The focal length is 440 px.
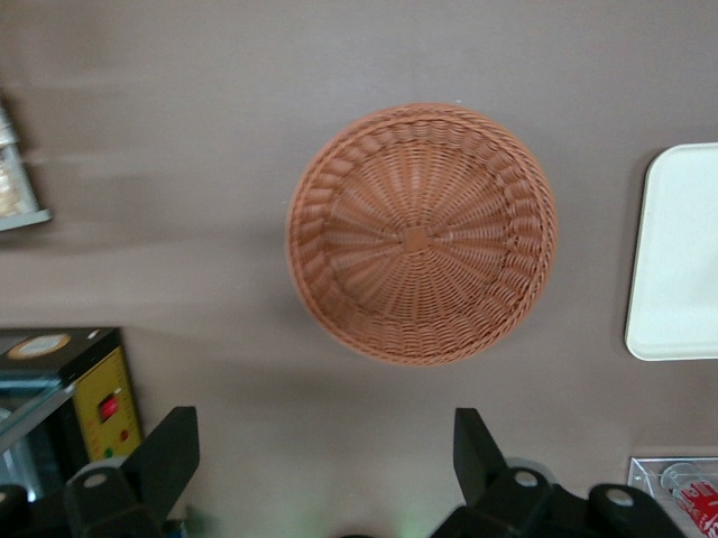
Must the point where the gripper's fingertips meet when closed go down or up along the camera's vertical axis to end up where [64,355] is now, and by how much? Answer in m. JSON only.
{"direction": "down", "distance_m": 0.042}

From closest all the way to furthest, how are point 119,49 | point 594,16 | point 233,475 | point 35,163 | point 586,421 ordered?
point 594,16 < point 119,49 < point 35,163 < point 586,421 < point 233,475

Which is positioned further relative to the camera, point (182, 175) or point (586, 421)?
point (586, 421)

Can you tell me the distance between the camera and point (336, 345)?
577 millimetres

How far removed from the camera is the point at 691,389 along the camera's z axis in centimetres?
57.3

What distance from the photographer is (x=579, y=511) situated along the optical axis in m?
0.099

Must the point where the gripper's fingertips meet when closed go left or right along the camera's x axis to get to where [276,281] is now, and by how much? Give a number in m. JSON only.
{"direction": "left", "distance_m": 0.096}

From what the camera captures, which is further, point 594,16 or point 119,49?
point 119,49

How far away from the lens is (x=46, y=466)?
1.613 feet

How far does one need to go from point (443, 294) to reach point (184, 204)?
13.18 inches

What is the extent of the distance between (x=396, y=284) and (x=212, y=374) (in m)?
0.286

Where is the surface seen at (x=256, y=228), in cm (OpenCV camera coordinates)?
(-12.9, -5.7, 53.3)

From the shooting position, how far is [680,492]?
1.895 ft

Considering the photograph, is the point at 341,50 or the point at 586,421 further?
the point at 586,421

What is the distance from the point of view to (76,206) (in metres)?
0.536

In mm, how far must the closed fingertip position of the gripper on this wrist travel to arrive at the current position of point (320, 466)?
529

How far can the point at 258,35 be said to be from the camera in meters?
0.469

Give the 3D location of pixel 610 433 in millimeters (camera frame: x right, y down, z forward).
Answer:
(344, 219, 598)

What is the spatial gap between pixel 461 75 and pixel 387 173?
0.430 feet

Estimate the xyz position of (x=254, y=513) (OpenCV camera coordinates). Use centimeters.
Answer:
(-16.7, 37.1, 67.0)

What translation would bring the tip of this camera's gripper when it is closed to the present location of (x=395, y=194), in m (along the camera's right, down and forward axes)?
(0.050, -0.145, 0.337)

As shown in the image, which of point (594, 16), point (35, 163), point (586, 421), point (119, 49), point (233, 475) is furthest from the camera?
point (233, 475)

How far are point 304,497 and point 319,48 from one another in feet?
2.010

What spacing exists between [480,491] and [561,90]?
0.479m

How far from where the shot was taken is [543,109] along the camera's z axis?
1.569ft

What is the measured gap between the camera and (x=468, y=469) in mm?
127

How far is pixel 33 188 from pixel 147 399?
1.022ft
